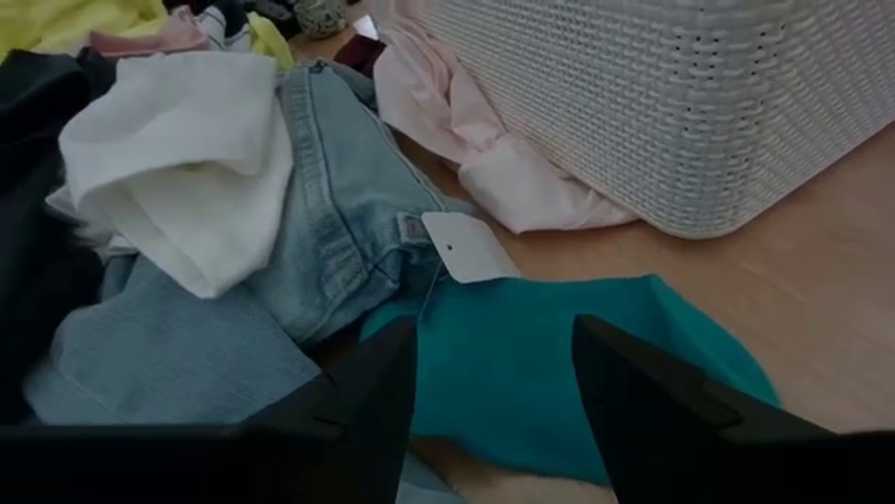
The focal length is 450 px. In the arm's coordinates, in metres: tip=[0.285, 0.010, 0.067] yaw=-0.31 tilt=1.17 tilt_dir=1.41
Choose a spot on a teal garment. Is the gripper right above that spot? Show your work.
Teal garment: pixel (498, 399)
Where the gripper would land: (544, 441)
Offset right in the picture ≈ -0.014 m
Offset up in the picture ≈ 0.014 m
Picture right, in the arm's axes = (cos(yaw), sin(yaw)) = (cos(-0.31), sin(-0.31)) = (0.952, -0.305)
Picture up, in the arm's axes = (-sin(yaw), cos(yaw)) = (0.305, 0.952)
Move = offset right × picture right + offset up × picture up = -0.014 × (0.952, -0.305) + 0.014 × (0.305, 0.952) = (-0.009, 0.018) m
Target = tip + move = (0.285, 0.010) + (-0.009, 0.018) = (0.276, 0.028) m
Distance to move = √((-0.009)² + 0.018²) = 0.02012 m
Lined up (within 0.02 m)? 0.02012 ≥ 0.02, so no
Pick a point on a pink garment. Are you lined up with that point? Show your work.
Pink garment: pixel (434, 104)
Where the gripper would land: (544, 441)
Offset right in the picture ≈ -0.031 m
Offset up in the picture ≈ 0.186 m
Picture right, in the arm's axes = (cos(yaw), sin(yaw)) = (cos(-0.31), sin(-0.31)) = (0.952, -0.305)
Picture up, in the arm's axes = (-sin(yaw), cos(yaw)) = (0.305, 0.952)
Move = offset right × picture right + offset up × picture up = -0.031 × (0.952, -0.305) + 0.186 × (0.305, 0.952) = (0.027, 0.187) m
Target = tip + move = (0.285, 0.010) + (0.027, 0.187) = (0.312, 0.197) m
Distance to move = √(0.027² + 0.187²) = 0.189 m
Lined up (within 0.02 m)? 0.189 ≥ 0.02, so no
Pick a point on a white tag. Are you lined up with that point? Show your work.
White tag: pixel (477, 259)
Where the gripper would land: (544, 441)
Offset right in the picture ≈ -0.015 m
Offset up in the picture ≈ 0.069 m
Picture right, in the arm's axes = (cos(yaw), sin(yaw)) = (cos(-0.31), sin(-0.31)) = (0.952, -0.305)
Picture up, in the arm's axes = (-sin(yaw), cos(yaw)) = (0.305, 0.952)
Move = offset right × picture right + offset up × picture up = -0.015 × (0.952, -0.305) + 0.069 × (0.305, 0.952) = (0.007, 0.070) m
Target = tip + move = (0.285, 0.010) + (0.007, 0.070) = (0.292, 0.080) m
Distance to move = √(0.007² + 0.070²) = 0.070 m
Lined up (within 0.02 m)? 0.070 ≥ 0.02, so no
